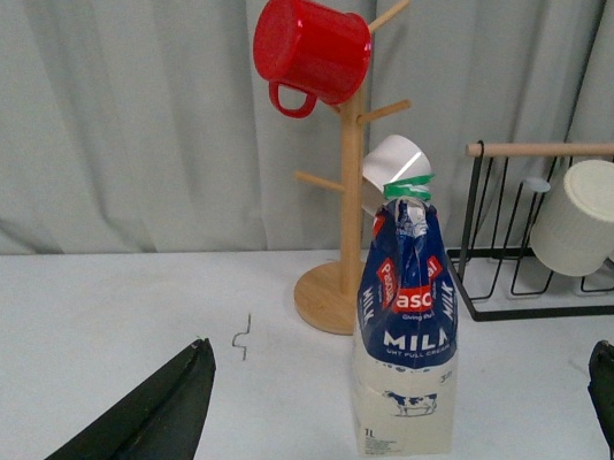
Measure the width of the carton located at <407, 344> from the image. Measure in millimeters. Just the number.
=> 68
